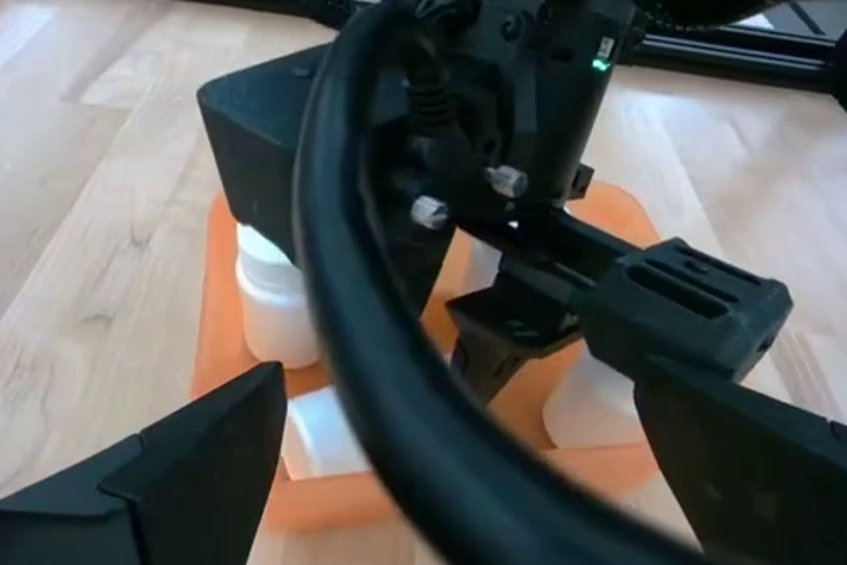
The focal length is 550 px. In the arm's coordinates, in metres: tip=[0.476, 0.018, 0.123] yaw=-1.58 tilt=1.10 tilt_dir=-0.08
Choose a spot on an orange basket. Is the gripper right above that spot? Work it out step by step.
Orange basket: pixel (322, 503)
Going straight down, the gripper lands at: (387, 560)
Error right in the image ≈ -0.025 m
Error up in the image ≈ 0.013 m
Image right, in the arm's axes = (cos(yaw), sin(yaw)) = (cos(-1.58), sin(-1.58)) = (-0.009, -1.000)
Image up, in the arm's axes = (-sin(yaw), cos(yaw)) = (1.000, -0.009)
Move = error right × image right + error up × image up = -0.025 × (-0.009, -1.000) + 0.013 × (1.000, -0.009) = (0.013, 0.025) m
Goal = tip + move = (0.476, 0.018) + (0.013, 0.025) = (0.489, 0.043) m
Distance to move = √(0.013² + 0.025²) = 0.028 m
Lined up (within 0.02 m)? 0.028 ≥ 0.02, so no
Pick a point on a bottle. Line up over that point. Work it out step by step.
Bottle: pixel (279, 334)
Going straight down, the gripper lands at: (387, 560)
Error right in the image ≈ -0.050 m
Error up in the image ≈ 0.077 m
Image right, in the arm's axes = (cos(yaw), sin(yaw)) = (cos(-1.58), sin(-1.58)) = (-0.009, -1.000)
Image up, in the arm's axes = (-sin(yaw), cos(yaw)) = (1.000, -0.009)
Move = error right × image right + error up × image up = -0.050 × (-0.009, -1.000) + 0.077 × (1.000, -0.009) = (0.077, 0.049) m
Goal = tip + move = (0.476, 0.018) + (0.077, 0.049) = (0.553, 0.067) m
Distance to move = √(0.077² + 0.049²) = 0.091 m
Already lined up (within 0.02 m)? 0.091 ≥ 0.02, so no
